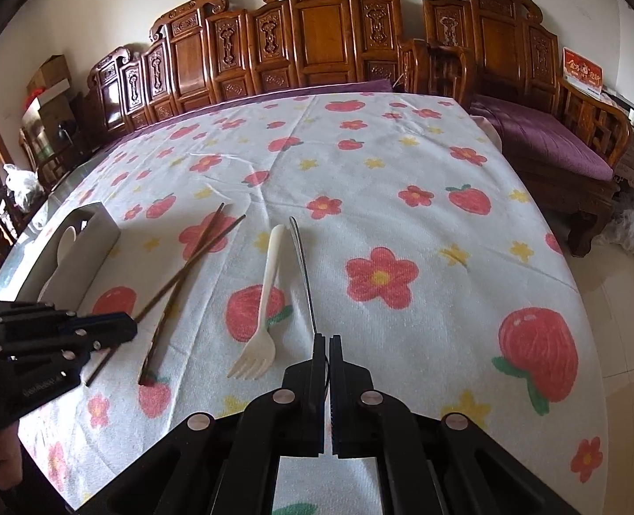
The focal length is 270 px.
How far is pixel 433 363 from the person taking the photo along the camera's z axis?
0.15 m

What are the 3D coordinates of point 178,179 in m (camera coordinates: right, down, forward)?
(-0.215, -0.124, 0.371)

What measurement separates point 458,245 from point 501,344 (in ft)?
0.31

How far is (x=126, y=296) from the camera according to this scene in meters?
0.23

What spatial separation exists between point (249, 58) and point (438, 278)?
135.3 centimetres

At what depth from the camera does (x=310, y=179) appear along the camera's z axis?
0.30 metres

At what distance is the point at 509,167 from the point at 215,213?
0.38m

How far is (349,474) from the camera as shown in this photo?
11.4cm

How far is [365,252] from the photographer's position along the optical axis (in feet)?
0.72

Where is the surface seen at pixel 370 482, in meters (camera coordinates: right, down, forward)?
(0.029, 0.123, 0.109)

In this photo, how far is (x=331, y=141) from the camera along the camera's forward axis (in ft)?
1.20

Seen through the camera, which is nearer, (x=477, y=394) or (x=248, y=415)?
(x=248, y=415)

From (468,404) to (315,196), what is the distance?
23.5 cm

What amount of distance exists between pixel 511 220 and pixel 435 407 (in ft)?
0.67

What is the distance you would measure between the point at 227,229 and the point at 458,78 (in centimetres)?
78.4

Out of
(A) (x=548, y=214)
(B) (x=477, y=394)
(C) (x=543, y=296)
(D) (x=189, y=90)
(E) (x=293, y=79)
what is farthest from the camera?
(D) (x=189, y=90)

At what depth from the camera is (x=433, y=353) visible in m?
0.15

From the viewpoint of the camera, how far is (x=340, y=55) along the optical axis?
957 millimetres

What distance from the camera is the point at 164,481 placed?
0.04m

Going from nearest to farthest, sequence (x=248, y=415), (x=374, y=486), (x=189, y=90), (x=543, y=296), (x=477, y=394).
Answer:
(x=248, y=415) < (x=374, y=486) < (x=477, y=394) < (x=543, y=296) < (x=189, y=90)

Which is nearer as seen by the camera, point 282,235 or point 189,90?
point 282,235

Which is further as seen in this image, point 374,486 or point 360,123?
point 360,123

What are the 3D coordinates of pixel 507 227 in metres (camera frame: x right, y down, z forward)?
(0.186, -0.033, 0.217)
